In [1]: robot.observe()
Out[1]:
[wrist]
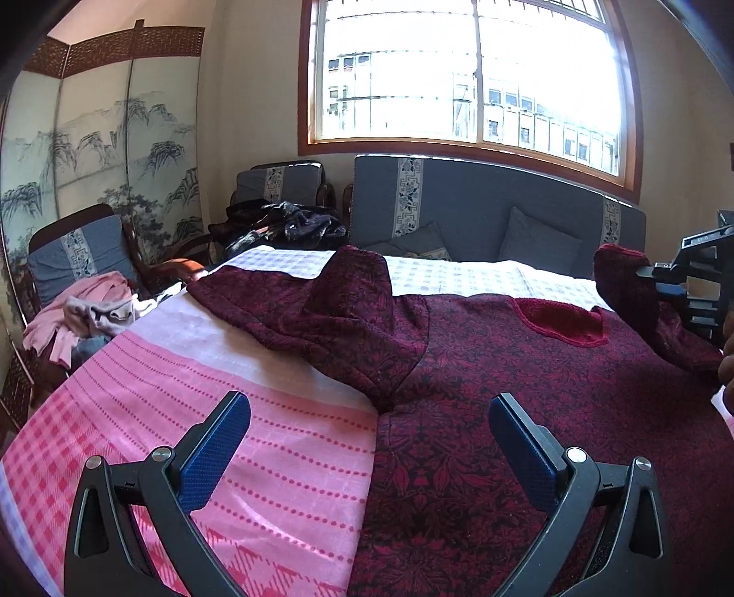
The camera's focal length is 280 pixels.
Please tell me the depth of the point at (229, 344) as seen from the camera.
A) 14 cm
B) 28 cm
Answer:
B
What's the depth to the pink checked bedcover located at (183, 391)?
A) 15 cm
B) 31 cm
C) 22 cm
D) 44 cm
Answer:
C
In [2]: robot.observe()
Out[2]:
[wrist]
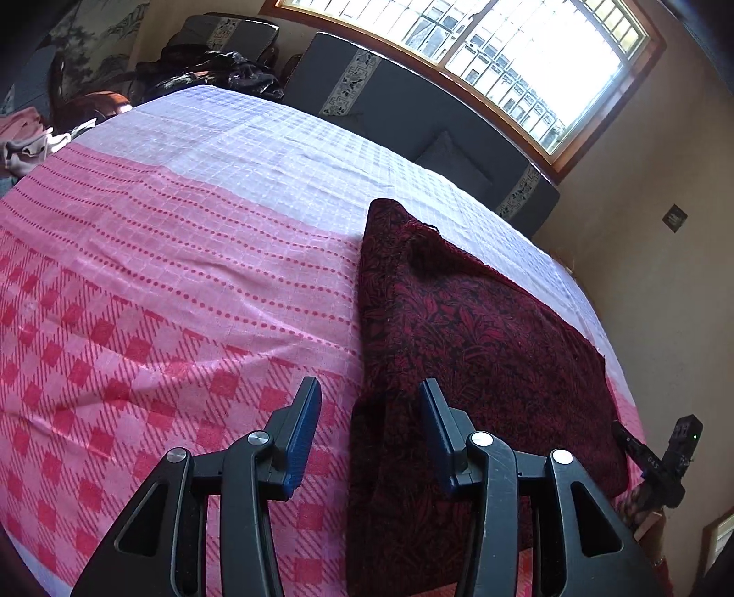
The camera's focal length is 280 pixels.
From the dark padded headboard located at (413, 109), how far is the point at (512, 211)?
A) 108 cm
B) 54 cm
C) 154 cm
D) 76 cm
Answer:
D
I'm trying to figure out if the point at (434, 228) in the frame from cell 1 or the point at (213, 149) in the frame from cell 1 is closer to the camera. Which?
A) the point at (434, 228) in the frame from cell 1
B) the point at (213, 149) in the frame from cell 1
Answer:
A
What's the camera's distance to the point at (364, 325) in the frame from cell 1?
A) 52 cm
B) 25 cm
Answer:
B
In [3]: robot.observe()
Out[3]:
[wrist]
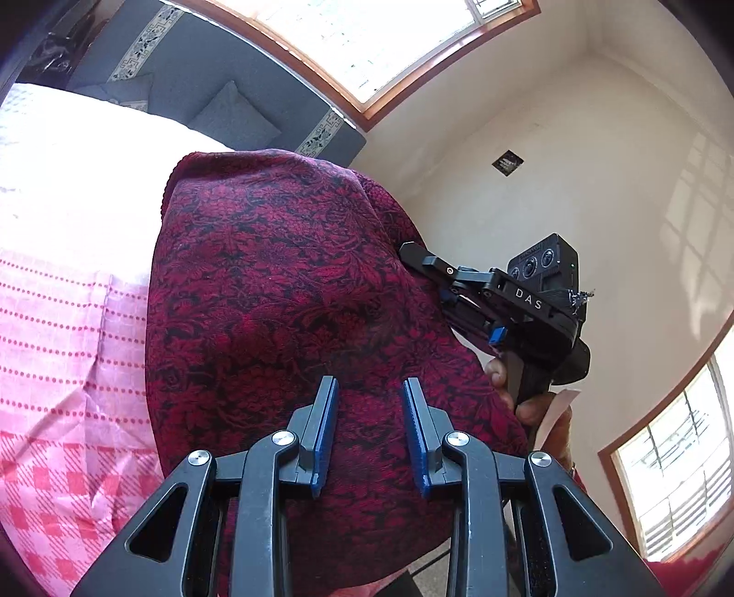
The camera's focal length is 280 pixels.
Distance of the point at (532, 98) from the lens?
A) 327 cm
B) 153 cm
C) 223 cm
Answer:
B
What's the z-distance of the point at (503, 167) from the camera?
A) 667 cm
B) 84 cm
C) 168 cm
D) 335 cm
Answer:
C
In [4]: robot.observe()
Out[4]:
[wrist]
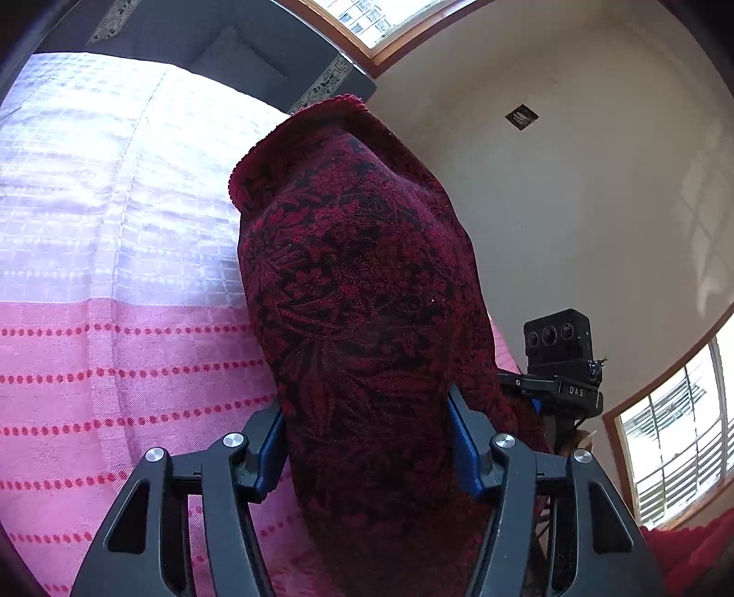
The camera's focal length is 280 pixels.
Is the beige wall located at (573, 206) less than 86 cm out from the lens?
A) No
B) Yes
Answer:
A
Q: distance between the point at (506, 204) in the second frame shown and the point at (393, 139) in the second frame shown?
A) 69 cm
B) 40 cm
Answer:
A
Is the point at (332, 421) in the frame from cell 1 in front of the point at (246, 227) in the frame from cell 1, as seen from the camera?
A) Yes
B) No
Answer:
A
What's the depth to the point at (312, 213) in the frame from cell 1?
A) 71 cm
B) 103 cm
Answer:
B
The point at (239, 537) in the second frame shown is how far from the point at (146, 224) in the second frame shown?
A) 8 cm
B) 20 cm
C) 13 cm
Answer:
B
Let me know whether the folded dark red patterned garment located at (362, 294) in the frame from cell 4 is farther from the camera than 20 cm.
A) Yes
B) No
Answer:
B
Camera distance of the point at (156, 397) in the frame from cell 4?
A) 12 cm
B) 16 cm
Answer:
A
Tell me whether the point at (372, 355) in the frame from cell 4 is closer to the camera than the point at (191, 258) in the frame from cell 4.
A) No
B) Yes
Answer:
B
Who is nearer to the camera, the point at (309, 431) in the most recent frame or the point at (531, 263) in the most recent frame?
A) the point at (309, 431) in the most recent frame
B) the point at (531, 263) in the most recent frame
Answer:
A
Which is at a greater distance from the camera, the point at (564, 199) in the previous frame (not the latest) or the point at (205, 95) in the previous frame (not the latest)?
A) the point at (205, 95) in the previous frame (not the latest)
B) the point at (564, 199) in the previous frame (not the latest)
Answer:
B
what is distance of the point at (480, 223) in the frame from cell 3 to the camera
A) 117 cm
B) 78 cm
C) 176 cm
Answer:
C
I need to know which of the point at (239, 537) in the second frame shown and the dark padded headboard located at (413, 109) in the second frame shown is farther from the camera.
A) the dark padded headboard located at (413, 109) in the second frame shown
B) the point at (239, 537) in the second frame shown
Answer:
A
